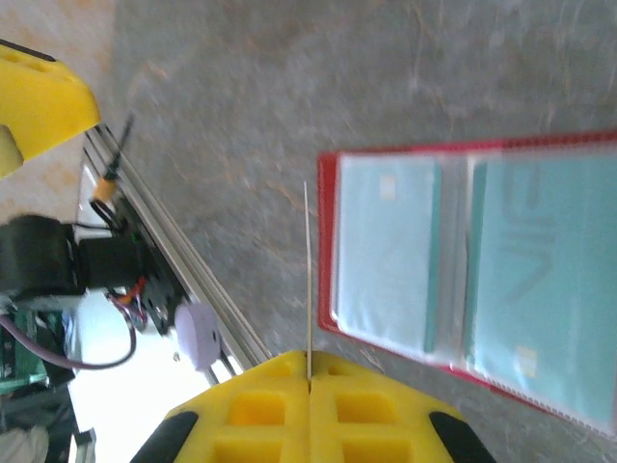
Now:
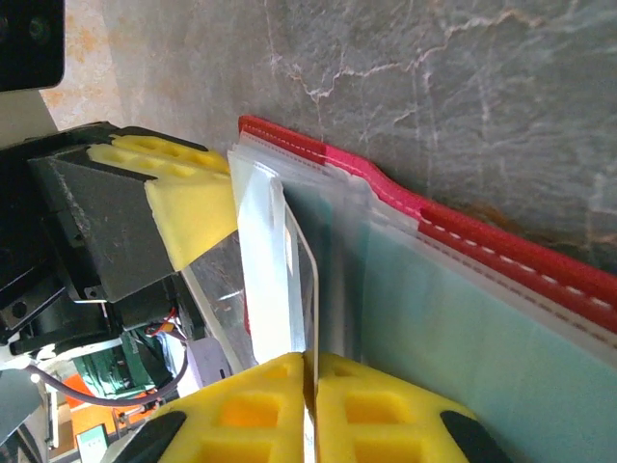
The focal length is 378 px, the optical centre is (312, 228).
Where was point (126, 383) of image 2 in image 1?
[7, 371]
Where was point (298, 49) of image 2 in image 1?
[444, 79]
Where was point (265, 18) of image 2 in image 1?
[415, 53]
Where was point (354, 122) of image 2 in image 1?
[484, 130]
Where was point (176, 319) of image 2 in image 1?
[139, 290]
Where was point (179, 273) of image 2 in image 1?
[157, 244]
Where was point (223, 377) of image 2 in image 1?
[214, 338]
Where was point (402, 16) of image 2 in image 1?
[541, 82]
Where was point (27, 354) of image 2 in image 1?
out of view
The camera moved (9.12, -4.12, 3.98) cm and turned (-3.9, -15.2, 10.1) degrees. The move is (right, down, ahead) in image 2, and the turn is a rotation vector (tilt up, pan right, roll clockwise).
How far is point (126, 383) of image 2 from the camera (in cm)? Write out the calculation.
Same point in image 1: (7, 371)
Lens distortion: small
Corrected for the turn = (7, 371) rotated by (3.9, 15.2, -10.1) degrees = (172, 359)
Parallax in x = 172 - 126 = 46 px
Pixels from centre = 172 - 312 = -140 px
Depth = (focal length * move right - pixels from centre * move ahead) / parallax = (378 * 9.12 - (-140) * 3.98) / 46 = (3447.36 - (-557.2)) / 46 = 4004.56 / 46 = 87.1 cm
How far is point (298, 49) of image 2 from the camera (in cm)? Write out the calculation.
Same point in image 1: (444, 79)
Lens distortion: small
Corrected for the turn = (444, 79) rotated by (3.9, 15.2, -10.1) degrees = (540, -9)
Parallax in x = 540 - 298 = 242 px
Pixels from centre = 540 - 312 = 228 px
Depth = (focal length * move right - pixels from centre * move ahead) / parallax = (378 * 9.12 - 228 * 3.98) / 242 = (3447.36 - 907.44) / 242 = 2539.92 / 242 = 10.5 cm
